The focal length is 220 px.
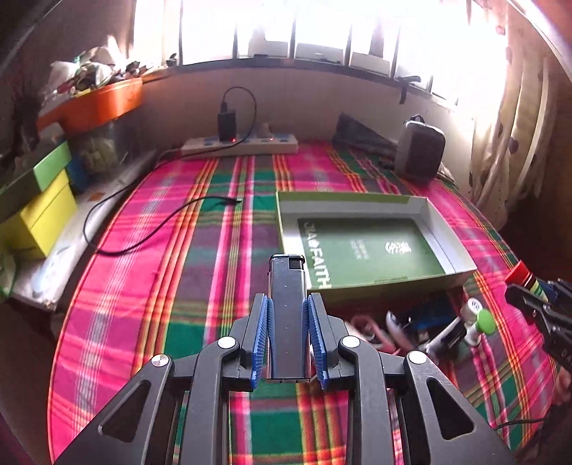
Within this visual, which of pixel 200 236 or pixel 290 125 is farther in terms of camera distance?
pixel 290 125

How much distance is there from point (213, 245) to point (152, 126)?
0.466 meters

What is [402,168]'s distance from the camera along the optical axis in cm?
41.4

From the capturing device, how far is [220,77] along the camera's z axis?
40.8cm

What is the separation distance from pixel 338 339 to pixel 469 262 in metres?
0.258

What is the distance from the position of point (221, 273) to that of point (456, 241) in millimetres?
307

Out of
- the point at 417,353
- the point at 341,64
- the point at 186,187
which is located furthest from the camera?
the point at 341,64

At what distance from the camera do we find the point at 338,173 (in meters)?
0.399

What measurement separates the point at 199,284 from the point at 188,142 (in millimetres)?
380

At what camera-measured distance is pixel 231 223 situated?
11.00 inches

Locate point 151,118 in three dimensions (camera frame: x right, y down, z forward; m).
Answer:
(-0.359, -0.332, 0.437)

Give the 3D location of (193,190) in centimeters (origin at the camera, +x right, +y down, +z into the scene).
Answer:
(-15.1, -8.6, 33.2)

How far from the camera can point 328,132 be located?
1.759ft

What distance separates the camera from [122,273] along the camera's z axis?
0.208 metres

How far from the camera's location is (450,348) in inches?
5.76

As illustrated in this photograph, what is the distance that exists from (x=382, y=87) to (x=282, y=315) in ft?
2.038

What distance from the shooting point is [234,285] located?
0.702 feet

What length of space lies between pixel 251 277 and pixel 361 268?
122 millimetres

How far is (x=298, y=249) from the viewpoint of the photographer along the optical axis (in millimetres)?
252

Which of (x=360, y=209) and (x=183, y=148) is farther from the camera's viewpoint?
(x=183, y=148)

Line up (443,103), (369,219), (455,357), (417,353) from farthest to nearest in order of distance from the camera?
(443,103) > (369,219) > (455,357) > (417,353)

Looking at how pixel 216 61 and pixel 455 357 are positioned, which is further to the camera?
pixel 216 61

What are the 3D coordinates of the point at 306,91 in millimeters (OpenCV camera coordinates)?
(52, -378, 455)
